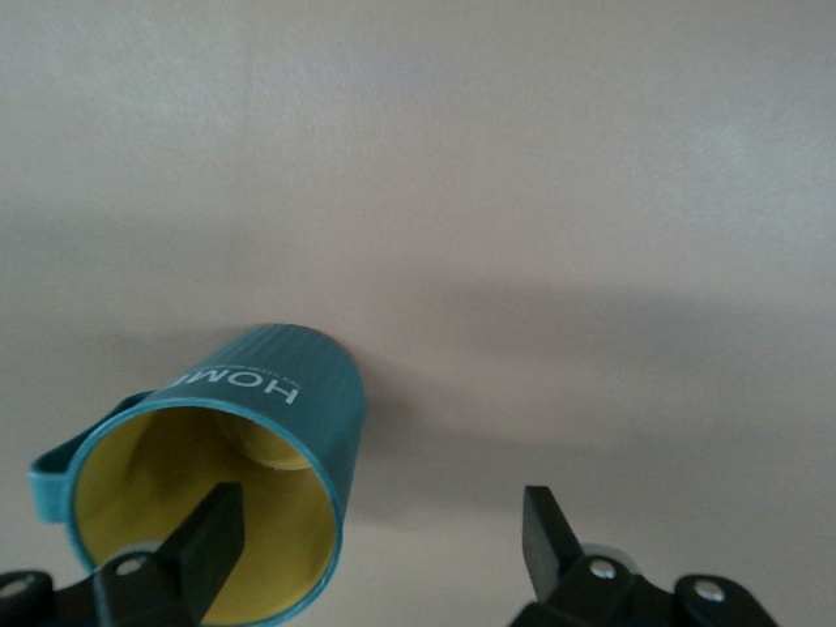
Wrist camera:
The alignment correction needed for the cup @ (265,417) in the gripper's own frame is three centimetres to the left and three centimetres up.
